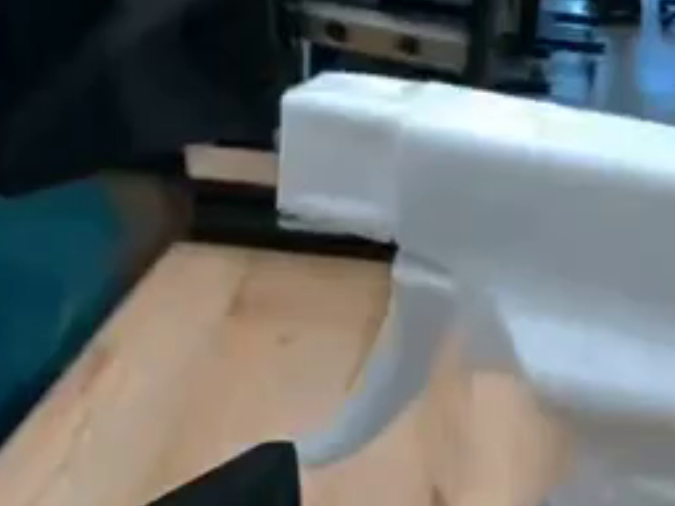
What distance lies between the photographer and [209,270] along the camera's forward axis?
631mm

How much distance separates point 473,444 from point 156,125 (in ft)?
0.960

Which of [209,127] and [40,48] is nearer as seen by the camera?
[40,48]

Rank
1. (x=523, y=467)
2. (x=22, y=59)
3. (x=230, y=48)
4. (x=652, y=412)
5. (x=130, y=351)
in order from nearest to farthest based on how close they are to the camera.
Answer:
(x=652, y=412)
(x=22, y=59)
(x=230, y=48)
(x=523, y=467)
(x=130, y=351)

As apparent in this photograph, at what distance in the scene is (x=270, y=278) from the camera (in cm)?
61.9

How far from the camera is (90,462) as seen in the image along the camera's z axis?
17.78 inches

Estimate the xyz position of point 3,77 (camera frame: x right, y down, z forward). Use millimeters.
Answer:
(-67, -35, 191)

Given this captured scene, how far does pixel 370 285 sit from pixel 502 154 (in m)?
0.527

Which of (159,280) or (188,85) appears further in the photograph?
(159,280)

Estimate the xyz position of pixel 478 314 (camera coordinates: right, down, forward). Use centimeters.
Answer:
(1.5, 0.7, 9.2)

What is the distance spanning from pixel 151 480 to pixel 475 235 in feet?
1.253

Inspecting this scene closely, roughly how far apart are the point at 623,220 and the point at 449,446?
15.26 inches

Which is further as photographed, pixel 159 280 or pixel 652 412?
pixel 159 280

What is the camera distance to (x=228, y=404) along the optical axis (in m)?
0.492

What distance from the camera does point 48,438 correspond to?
0.469 meters

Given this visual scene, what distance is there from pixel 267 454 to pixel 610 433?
0.041 metres

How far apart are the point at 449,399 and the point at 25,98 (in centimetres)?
34.7

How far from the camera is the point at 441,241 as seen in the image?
0.092 metres

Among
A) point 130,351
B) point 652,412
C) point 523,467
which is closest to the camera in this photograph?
point 652,412

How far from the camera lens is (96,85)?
20.6cm

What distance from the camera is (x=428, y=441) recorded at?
1.508 feet

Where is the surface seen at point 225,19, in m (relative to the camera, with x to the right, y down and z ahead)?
(-0.026, -0.057, 0.225)

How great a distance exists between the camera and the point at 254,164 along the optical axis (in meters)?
0.771
